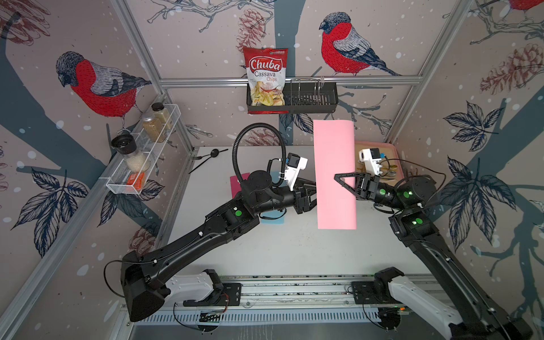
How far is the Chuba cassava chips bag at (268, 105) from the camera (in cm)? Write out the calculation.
True span ≈ 15.0 cm
Edges: (250, 105), (285, 105)
Apparent span = 285 - 250 = 35 px
Focal length ≈ 210 px
Depth = focal length · true span / apparent span = 210 · 15.0 / 35 = 90.0 cm
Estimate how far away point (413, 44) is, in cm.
86.0
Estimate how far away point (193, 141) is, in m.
1.243
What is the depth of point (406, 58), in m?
0.904
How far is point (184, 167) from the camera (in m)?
1.207
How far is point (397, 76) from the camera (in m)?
0.970
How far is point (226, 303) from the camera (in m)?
0.723
